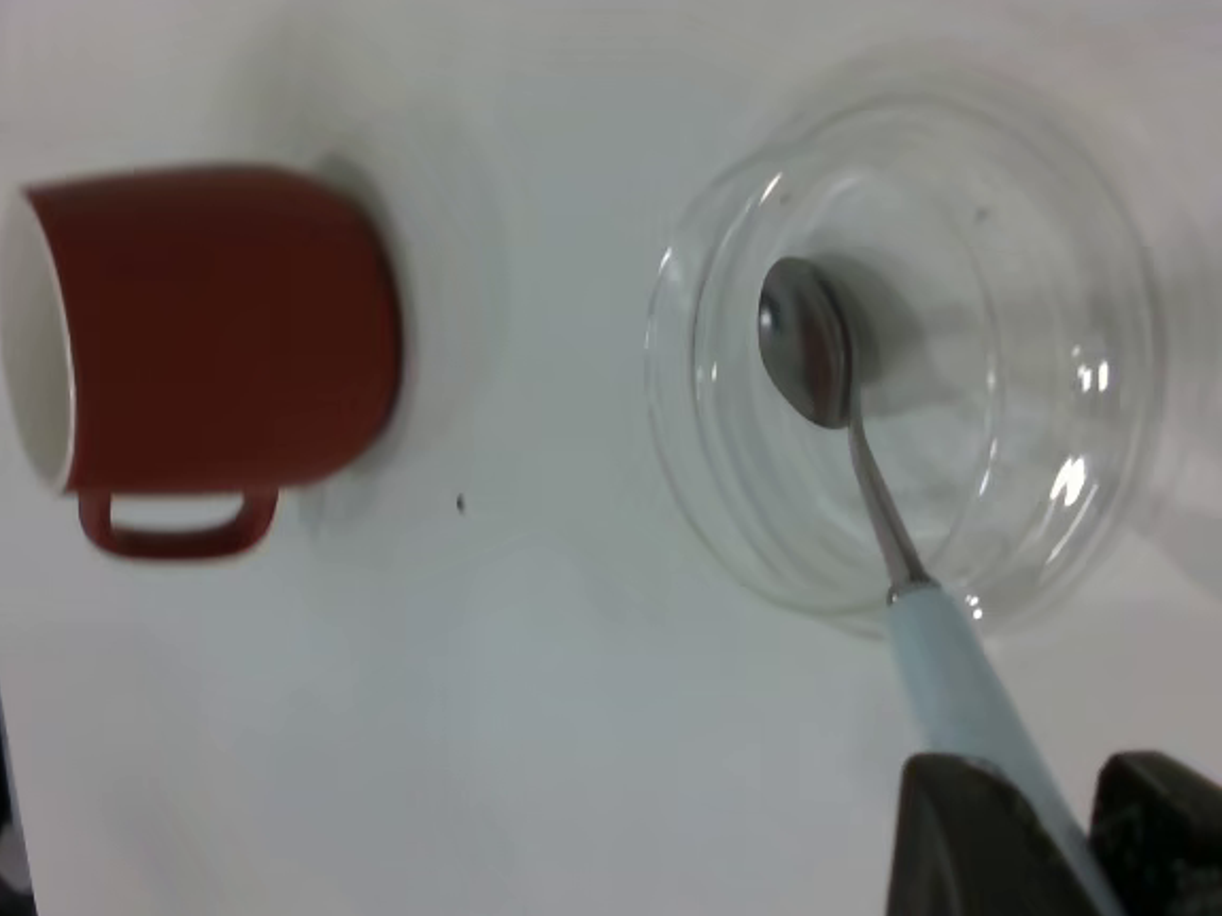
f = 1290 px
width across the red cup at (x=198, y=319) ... 4.4 inches
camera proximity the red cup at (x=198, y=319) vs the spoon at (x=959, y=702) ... The spoon
